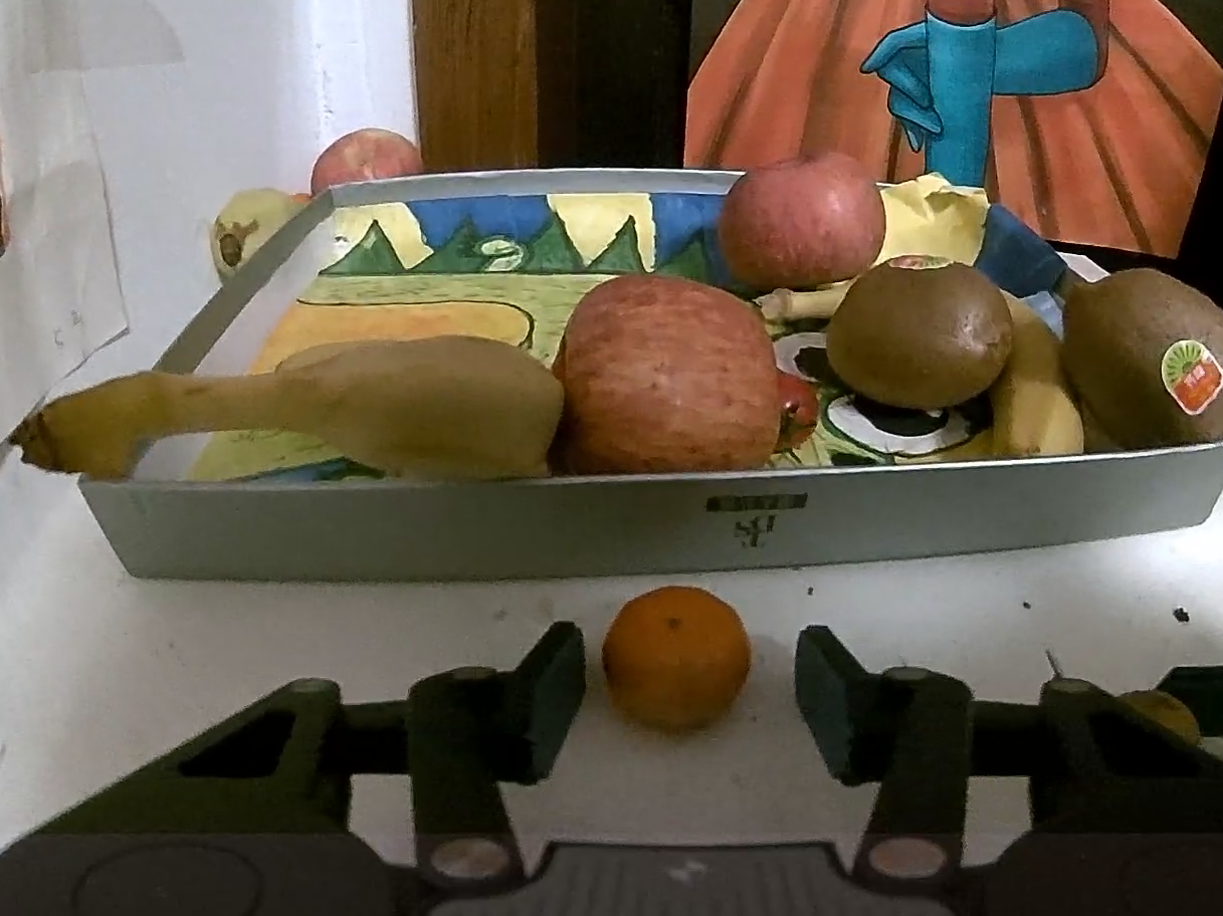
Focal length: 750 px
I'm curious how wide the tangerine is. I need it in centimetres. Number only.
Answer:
3.1
